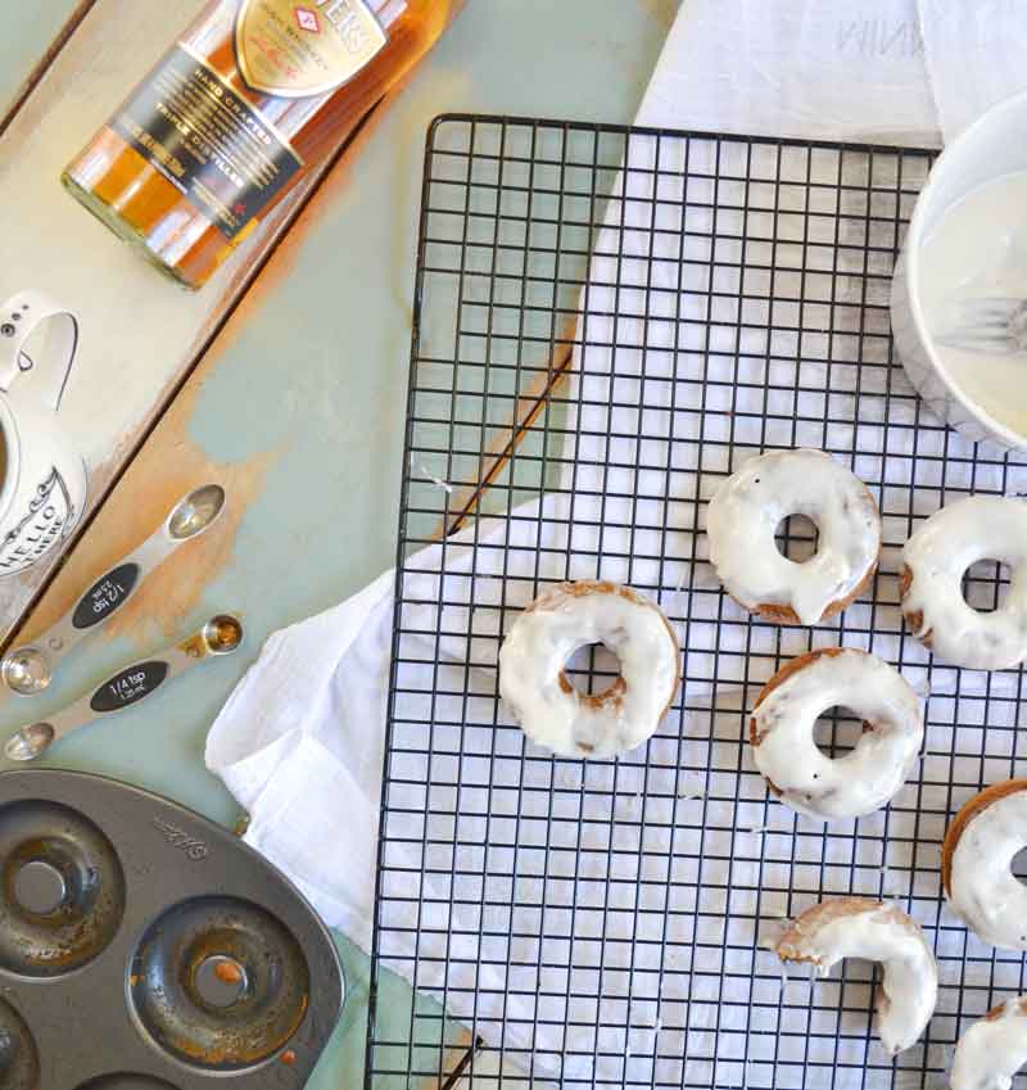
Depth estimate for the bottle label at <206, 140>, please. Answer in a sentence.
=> From the viewpoint of this photo, the bottle label at <206, 140> is 840 mm away.
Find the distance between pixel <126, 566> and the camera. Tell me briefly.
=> The distance between the lens and pixel <126, 566> is 892 mm.
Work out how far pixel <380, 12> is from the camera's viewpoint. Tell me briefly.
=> The distance from the camera to pixel <380, 12> is 839 mm.
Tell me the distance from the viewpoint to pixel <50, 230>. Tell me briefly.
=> The scene depth at pixel <50, 230> is 892 mm.
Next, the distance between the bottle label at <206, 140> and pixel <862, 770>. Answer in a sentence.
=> The distance from the bottle label at <206, 140> to pixel <862, 770> is 384 mm.
